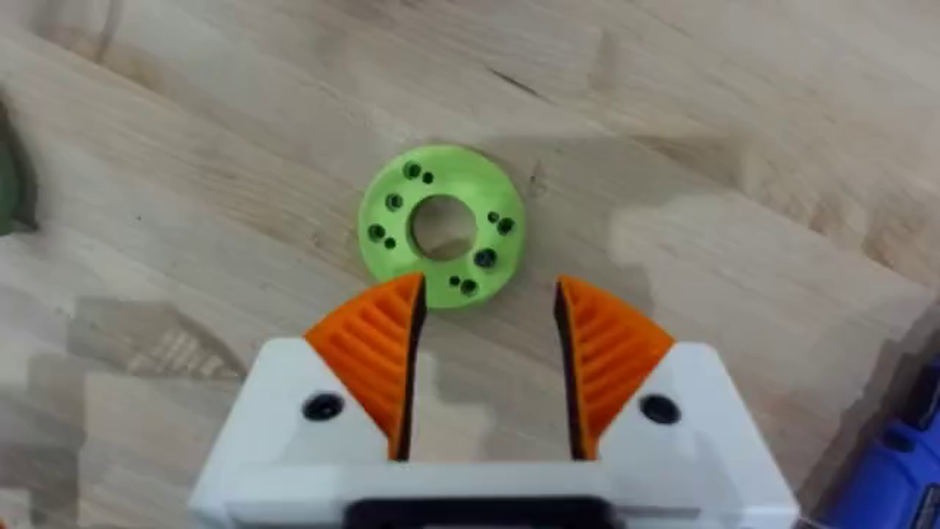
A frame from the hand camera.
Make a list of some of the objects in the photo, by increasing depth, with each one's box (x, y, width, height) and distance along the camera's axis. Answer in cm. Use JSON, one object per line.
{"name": "green ring", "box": [358, 145, 168, 164], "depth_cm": 28.6}
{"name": "dark green object", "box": [0, 101, 37, 136], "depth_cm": 30.0}

